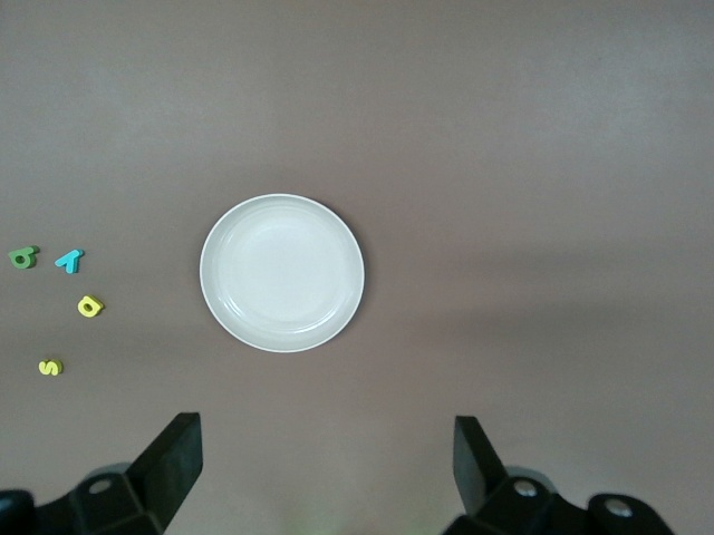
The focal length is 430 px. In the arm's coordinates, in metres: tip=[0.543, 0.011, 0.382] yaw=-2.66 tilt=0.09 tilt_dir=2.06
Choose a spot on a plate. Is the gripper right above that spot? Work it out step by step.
Plate: at (281, 261)
Spot straight below the gripper: (347, 256)
Gap right in the picture ≈ -0.082 m
Gap up in the picture ≈ -0.007 m
Picture right, in the arm's axes = (cos(yaw), sin(yaw)) = (cos(-2.66), sin(-2.66)) = (-0.886, -0.463)
Picture up, in the arm's axes = (-sin(yaw), cos(yaw)) = (0.463, -0.886)
Move = gap right × picture right + gap up × picture up = -0.082 × (-0.886, -0.463) + (-0.007) × (0.463, -0.886) = (0.069, 0.044) m
New position = tip + move = (0.543, 0.011) + (0.069, 0.044) = (0.612, 0.055) m
Distance to move = √(0.069² + 0.044²) = 0.082 m
Lined up (within 0.02 m)? 0.082 ≥ 0.02, so no
